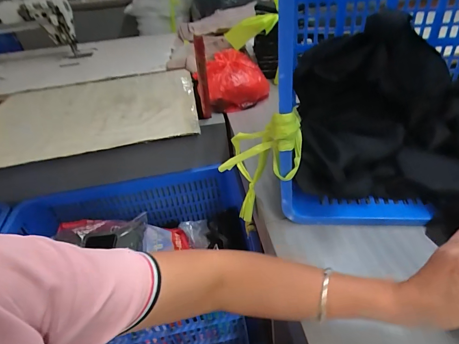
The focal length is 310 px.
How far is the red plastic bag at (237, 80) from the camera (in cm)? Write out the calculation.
Edges: (232, 48), (232, 112)
Real span: about 19.2 cm
Apparent span = 112 - 48 = 64 px
Distance = focal length * real span / apparent span = 310 * 19.2 / 64 = 93.0 cm
